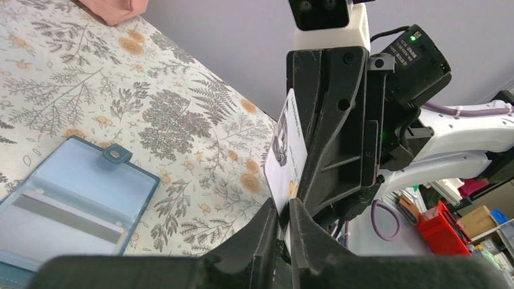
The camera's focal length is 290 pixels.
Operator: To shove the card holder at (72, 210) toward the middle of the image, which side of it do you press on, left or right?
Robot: left
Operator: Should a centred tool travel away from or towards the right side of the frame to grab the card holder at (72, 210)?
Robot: away from
